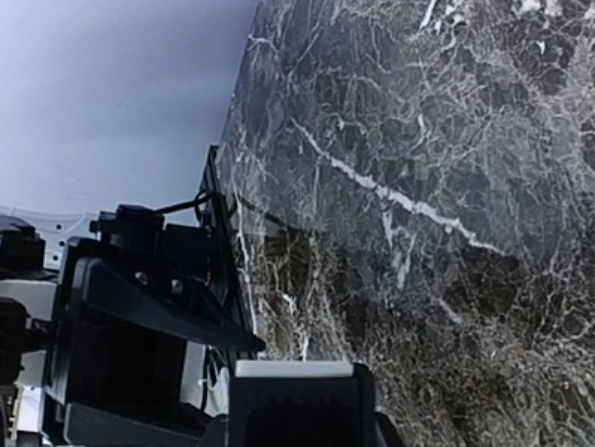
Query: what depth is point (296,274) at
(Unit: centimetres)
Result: 37.2 centimetres or so.
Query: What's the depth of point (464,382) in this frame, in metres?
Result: I'd estimate 0.189 metres.
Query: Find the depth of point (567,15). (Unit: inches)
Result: Estimated at 6.0 inches.
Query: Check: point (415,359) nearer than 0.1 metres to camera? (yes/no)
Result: No
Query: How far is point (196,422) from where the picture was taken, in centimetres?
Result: The camera is 20.4 centimetres from point (196,422).
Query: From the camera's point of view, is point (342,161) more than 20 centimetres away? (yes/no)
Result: Yes
